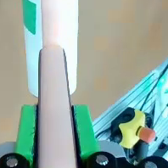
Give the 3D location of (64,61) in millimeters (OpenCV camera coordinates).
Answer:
(-10, -12, 162)

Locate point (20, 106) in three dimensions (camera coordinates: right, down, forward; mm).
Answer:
(-82, 30, 396)

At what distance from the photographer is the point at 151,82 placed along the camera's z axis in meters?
0.878

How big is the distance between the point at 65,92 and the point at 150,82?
75.3 cm

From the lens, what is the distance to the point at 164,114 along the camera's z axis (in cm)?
100.6

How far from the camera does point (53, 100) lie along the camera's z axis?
14.2cm

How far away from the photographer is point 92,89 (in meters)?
0.504

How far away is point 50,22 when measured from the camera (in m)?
0.166

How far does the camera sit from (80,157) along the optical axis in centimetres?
12.4

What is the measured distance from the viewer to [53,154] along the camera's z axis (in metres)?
0.120

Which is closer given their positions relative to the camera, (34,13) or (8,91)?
(34,13)

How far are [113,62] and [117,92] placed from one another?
73 millimetres

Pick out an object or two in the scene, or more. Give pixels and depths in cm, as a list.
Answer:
- lint roller [51, 32]: 16.7 cm

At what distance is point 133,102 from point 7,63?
545 millimetres

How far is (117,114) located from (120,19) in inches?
13.71

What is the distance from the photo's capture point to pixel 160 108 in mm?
957

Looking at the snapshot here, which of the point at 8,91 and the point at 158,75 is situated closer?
the point at 8,91
